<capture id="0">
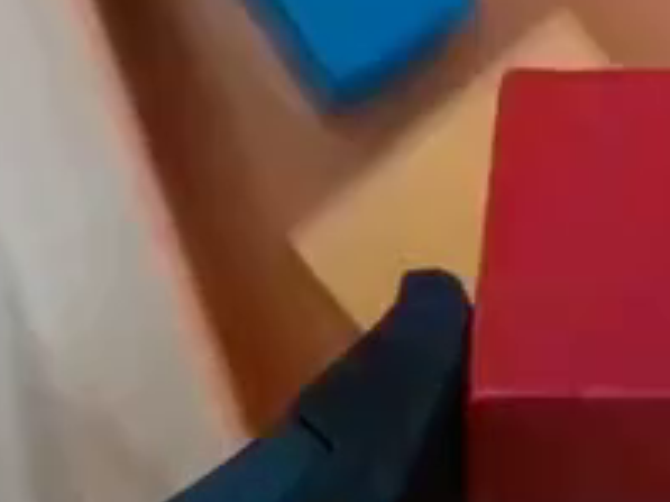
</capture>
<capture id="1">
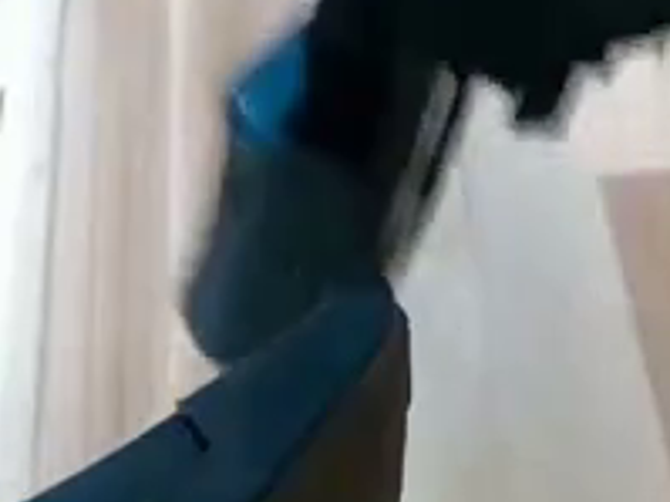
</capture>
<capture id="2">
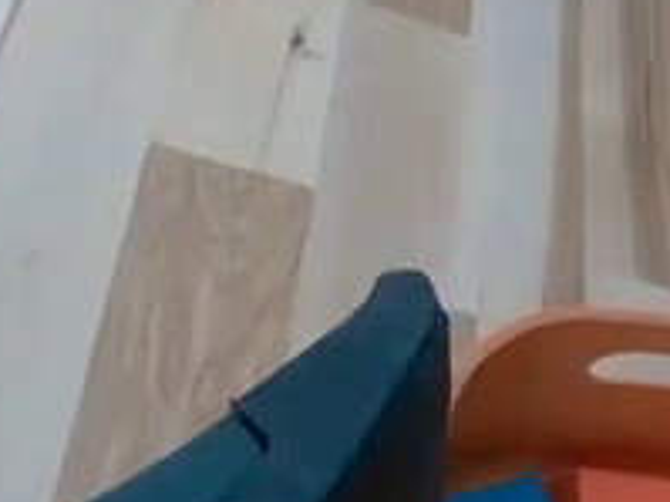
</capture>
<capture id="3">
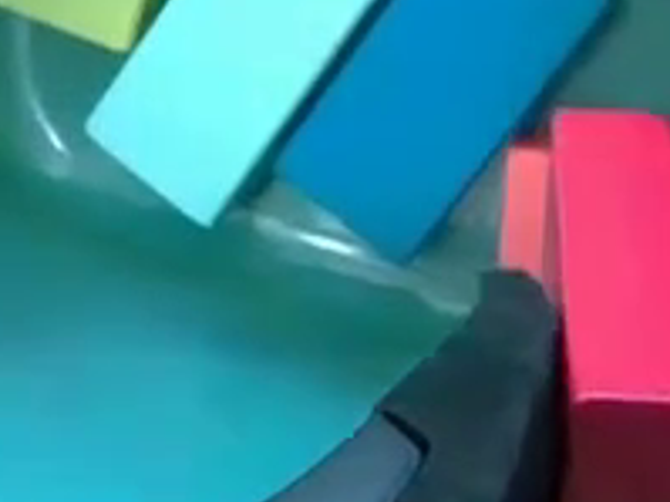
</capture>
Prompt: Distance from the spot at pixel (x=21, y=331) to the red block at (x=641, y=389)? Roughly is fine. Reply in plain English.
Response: About 14 centimeters, straight-line.

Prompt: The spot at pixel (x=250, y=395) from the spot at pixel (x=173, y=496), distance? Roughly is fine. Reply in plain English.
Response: Approximately 3 centimeters.

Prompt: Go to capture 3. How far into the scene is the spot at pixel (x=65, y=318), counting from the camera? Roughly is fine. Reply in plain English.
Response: About 20 centimeters.

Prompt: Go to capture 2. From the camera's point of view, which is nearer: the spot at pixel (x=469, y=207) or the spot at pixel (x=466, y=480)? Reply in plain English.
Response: The spot at pixel (x=466, y=480) is nearer the lens.

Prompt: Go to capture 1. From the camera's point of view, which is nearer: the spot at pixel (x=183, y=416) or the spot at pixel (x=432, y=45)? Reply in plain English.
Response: The spot at pixel (x=183, y=416) is closest.

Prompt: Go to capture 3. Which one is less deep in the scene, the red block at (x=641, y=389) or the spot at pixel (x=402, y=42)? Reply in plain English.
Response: The red block at (x=641, y=389) is the nearer one.

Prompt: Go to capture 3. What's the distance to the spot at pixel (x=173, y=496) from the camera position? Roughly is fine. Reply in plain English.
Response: It's roughly 17 centimeters from the lens.

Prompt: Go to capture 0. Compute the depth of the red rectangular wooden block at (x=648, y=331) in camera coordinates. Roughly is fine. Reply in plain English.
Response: 8 centimeters from the camera.

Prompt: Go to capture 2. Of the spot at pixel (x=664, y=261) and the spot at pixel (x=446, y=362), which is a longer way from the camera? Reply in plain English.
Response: The spot at pixel (x=664, y=261) is farther.

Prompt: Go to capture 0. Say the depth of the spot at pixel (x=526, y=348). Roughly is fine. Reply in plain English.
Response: Estimated at 8 centimeters.

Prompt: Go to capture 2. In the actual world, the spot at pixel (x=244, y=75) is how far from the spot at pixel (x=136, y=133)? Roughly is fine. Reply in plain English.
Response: Estimated: 4 centimeters.

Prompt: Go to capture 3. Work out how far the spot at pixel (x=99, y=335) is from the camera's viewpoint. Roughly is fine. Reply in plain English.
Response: About 20 centimeters from the camera.

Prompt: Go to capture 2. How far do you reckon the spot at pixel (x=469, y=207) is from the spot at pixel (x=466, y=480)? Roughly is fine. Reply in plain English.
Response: It comes to 9 centimeters.

